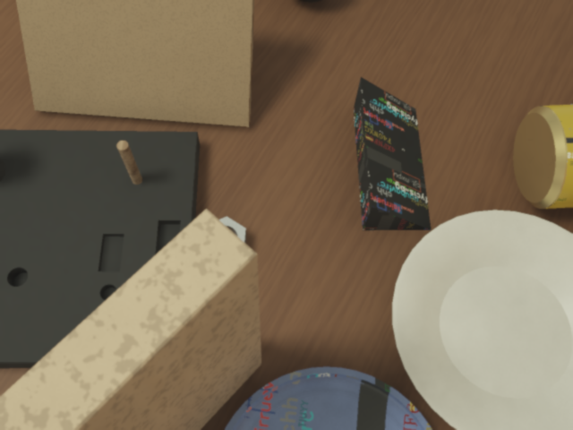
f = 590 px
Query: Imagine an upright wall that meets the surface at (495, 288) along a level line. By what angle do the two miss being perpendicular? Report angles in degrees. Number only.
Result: 0
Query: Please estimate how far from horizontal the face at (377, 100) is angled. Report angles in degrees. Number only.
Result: 39
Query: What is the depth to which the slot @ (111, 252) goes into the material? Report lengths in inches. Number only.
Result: 0.2
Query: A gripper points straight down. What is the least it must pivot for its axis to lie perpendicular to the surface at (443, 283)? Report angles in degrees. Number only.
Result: 29
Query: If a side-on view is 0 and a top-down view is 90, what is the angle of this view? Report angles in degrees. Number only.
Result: 66
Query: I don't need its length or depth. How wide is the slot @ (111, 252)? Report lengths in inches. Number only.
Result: 0.5
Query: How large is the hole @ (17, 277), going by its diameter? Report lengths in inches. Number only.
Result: 0.5
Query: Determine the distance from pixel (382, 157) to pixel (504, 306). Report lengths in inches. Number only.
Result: 4.8
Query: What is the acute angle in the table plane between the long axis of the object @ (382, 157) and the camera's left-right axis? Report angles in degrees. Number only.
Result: 89
